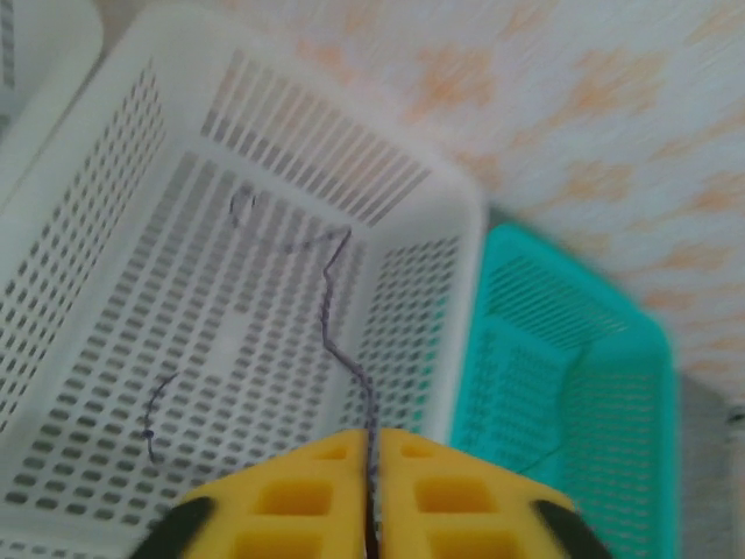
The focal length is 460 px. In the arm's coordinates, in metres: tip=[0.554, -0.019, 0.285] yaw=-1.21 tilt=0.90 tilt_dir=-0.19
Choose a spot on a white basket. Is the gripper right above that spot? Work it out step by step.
White basket: pixel (133, 282)
Going straight down, the gripper lands at: (163, 425)
Error right in the picture ≈ -0.029 m
Error up in the picture ≈ 0.094 m
Picture right, in the arm's axes = (cos(yaw), sin(yaw)) = (cos(-1.21), sin(-1.21)) = (0.353, -0.936)
Picture up, in the arm's axes = (-sin(yaw), cos(yaw)) = (0.936, 0.353)
Move = error right * picture right + error up * picture up = -0.029 * (0.353, -0.936) + 0.094 * (0.936, 0.353) = (0.078, 0.060) m
New position = tip + move = (0.554, -0.019) + (0.078, 0.060) = (0.632, 0.041) m
Length of the move = sqrt(0.078^2 + 0.060^2) = 0.098 m
Lined up (within 0.02 m)? 0.098 >= 0.02, so no
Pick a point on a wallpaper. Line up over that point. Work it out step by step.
Wallpaper: pixel (594, 111)
Going straight down, the gripper lands at: (163, 425)
Error right in the picture ≈ 0.205 m
Error up in the picture ≈ 0.191 m
Picture right, in the arm's axes = (cos(yaw), sin(yaw)) = (cos(-1.21), sin(-1.21)) = (0.353, -0.936)
Picture up, in the arm's axes = (-sin(yaw), cos(yaw)) = (0.936, 0.353)
Move = error right * picture right + error up * picture up = 0.205 * (0.353, -0.936) + 0.191 * (0.936, 0.353) = (0.251, -0.124) m
New position = tip + move = (0.554, -0.019) + (0.251, -0.124) = (0.805, -0.143) m
Length of the move = sqrt(0.251^2 + (-0.124)^2) = 0.280 m
Lined up to begin with (within 0.02 m)? 0.280 >= 0.02, so no
